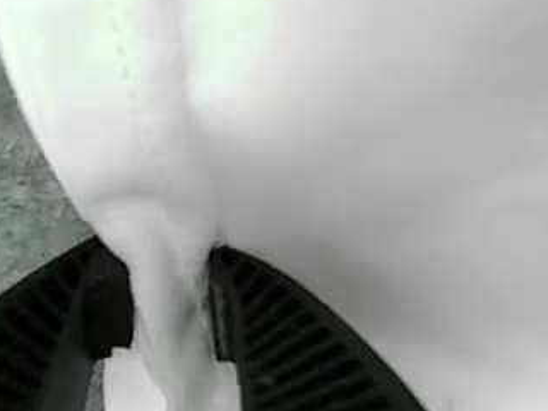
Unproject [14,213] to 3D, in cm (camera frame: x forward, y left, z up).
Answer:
(9.0, 3.1, -0.1)

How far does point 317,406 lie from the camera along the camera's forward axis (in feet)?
0.30

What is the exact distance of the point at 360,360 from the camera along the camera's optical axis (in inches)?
3.80

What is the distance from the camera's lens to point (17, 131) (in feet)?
0.28

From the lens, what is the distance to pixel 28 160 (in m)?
0.09

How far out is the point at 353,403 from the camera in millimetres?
92

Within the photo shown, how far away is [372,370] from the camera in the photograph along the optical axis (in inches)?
3.81

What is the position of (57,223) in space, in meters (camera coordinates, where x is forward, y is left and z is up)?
(0.091, 0.026, -0.002)

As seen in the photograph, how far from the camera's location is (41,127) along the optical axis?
0.09m

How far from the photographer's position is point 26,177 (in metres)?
0.09

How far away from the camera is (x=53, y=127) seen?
8.5 centimetres
